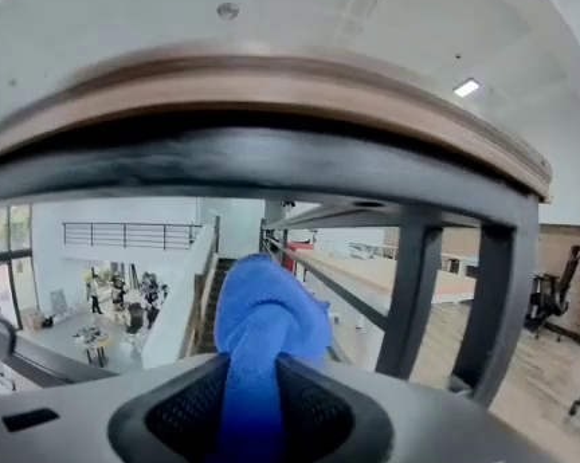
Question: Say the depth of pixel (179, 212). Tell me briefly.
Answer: 6.0 meters.

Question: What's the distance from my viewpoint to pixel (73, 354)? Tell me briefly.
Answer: About 2.9 meters.

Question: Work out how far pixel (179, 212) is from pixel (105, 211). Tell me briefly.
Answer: It's about 2.9 meters.

